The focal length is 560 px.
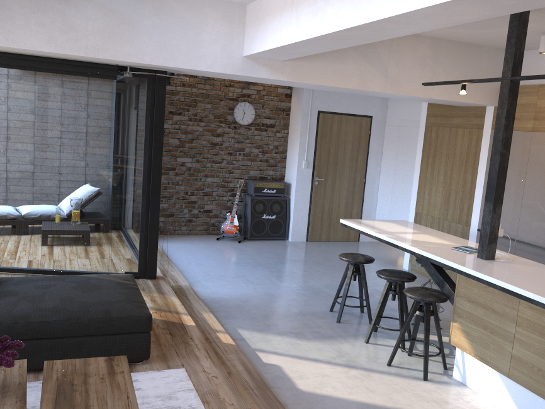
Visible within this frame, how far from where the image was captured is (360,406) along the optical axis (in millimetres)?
3745

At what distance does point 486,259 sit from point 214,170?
5280 mm

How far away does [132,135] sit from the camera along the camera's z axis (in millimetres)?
5447

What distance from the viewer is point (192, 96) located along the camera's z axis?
857 centimetres

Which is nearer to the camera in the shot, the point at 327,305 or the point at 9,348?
the point at 9,348

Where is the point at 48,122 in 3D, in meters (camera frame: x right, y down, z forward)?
(-2.13, -0.78, 5.37)

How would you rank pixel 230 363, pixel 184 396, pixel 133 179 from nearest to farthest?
pixel 184 396 < pixel 230 363 < pixel 133 179

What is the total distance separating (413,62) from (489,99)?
109cm

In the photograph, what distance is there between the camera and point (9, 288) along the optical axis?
3871 millimetres

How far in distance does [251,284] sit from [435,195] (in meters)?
2.70

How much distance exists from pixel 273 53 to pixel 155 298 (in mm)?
2392

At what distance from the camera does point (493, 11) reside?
8.37 feet

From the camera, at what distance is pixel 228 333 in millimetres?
4893

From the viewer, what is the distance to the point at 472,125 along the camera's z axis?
6592mm

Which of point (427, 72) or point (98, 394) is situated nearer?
point (98, 394)

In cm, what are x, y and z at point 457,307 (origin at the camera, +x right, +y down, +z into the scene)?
(140, 78, 418)

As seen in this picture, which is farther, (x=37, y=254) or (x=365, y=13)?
(x=37, y=254)

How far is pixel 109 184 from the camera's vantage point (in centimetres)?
550

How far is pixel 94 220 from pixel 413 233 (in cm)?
312

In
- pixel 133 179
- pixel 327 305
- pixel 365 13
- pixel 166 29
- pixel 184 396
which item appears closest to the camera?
pixel 365 13

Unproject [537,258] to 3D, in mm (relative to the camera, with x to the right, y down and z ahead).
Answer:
(2715, 555, 5655)

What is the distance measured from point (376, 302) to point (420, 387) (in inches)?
80.4

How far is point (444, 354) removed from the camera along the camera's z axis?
14.5ft
